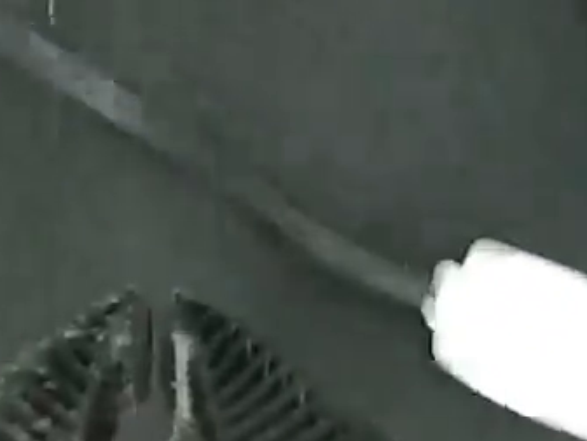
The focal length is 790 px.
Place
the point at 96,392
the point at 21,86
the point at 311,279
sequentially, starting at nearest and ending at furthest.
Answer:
the point at 96,392 < the point at 21,86 < the point at 311,279

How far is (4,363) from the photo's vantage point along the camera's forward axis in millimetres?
162

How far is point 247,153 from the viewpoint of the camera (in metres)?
0.171

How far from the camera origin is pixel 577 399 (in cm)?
19.4

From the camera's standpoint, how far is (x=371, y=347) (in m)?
0.185

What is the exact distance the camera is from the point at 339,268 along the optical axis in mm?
182

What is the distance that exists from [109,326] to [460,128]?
0.329ft

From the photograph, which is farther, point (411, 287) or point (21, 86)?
point (411, 287)

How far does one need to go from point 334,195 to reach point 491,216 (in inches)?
1.47

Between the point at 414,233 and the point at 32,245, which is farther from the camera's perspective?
the point at 414,233

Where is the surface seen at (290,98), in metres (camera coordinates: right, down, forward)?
(-0.001, -0.026, 0.171)

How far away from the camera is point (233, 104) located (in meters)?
0.168

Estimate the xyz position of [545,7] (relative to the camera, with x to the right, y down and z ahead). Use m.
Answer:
(0.055, -0.047, 0.182)

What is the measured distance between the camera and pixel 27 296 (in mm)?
161

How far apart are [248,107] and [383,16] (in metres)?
0.035

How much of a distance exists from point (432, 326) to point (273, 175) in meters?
0.052

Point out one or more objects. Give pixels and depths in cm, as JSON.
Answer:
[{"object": "white plug", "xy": [573, 350], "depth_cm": 19.1}]

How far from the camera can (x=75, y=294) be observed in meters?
0.164
